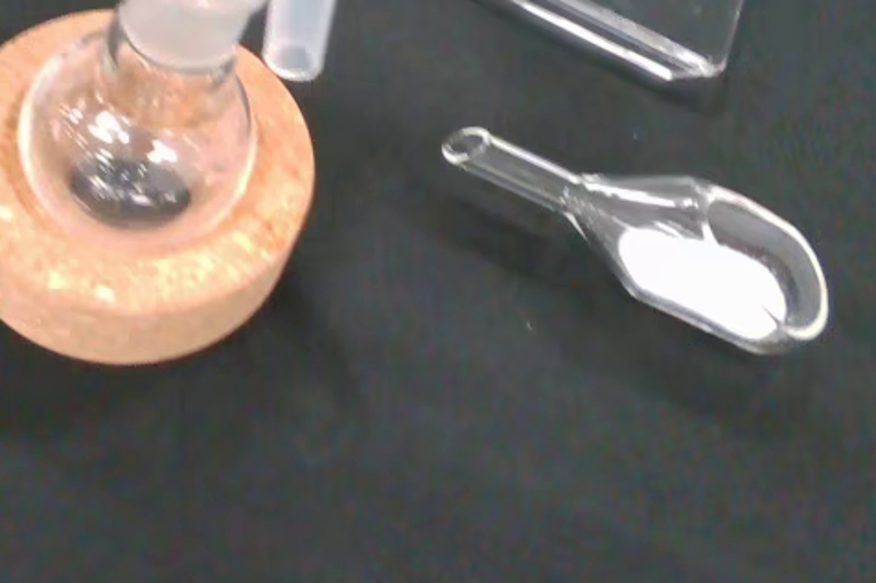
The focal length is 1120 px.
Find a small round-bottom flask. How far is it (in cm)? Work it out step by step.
Location: (137, 122)
Edge pixels: (49, 64), (239, 84)
Span in pixels = √((239 - 49)² + (84 - 64)²) = 191 px
True span ≈ 4.1 cm
Distance from the camera = focal length · true span / span in pixels = 1120 · 4.1 / 191 = 24.0 cm
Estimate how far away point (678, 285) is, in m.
0.292
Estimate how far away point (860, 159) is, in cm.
34.8
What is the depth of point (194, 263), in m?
0.232
